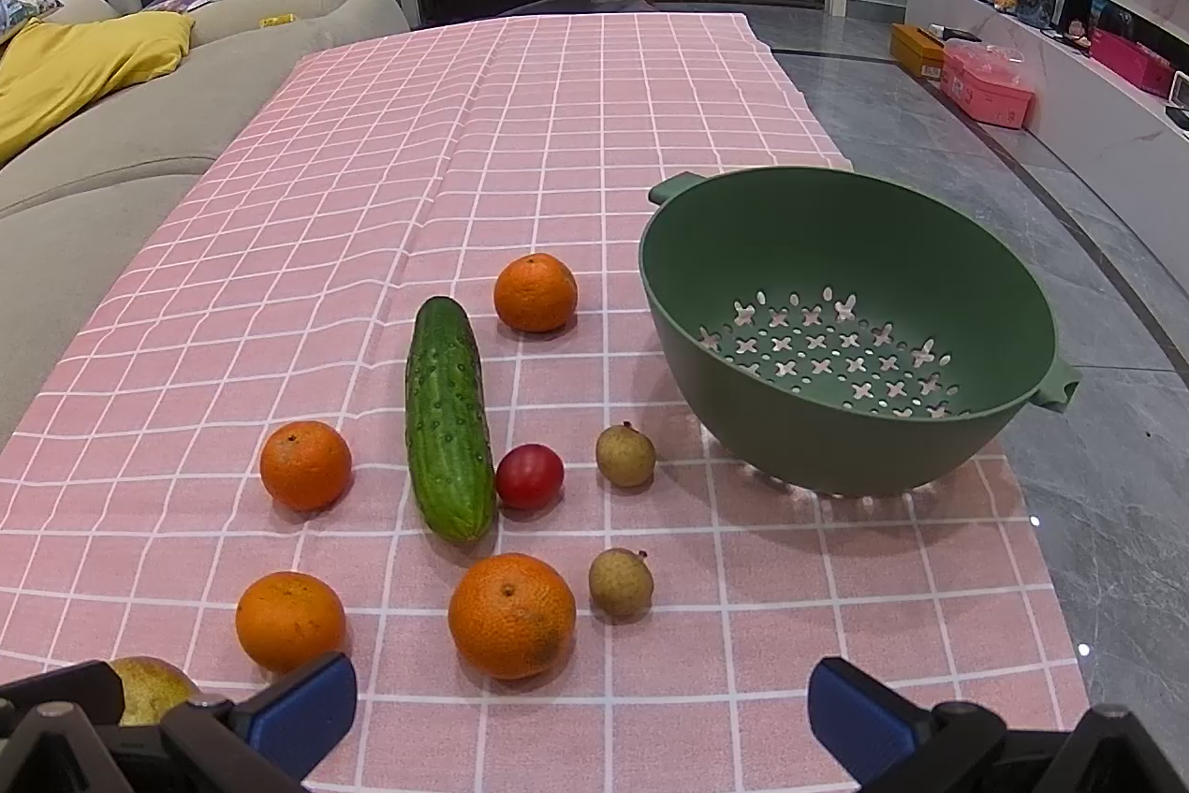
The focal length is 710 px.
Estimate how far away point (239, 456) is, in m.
0.349
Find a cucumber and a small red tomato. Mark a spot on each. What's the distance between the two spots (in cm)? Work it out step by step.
Cucumber: pixel (449, 426), depth ~ 30.2 cm
Small red tomato: pixel (530, 477), depth ~ 30.2 cm
Difference in the image plane ~ 4.2 cm
Depth difference = 30.2 - 30.2 = 0.0 cm
Distance = sqrt(difference in the image plane**2 + depth difference**2) = sqrt(4.2**2 + 0.0**2) = 4.2 cm
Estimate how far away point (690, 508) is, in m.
0.313
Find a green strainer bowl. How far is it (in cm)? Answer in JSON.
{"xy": [848, 286], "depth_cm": 38.3}
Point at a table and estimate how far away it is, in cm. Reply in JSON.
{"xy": [595, 146], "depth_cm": 54.8}
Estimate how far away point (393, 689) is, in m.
0.266
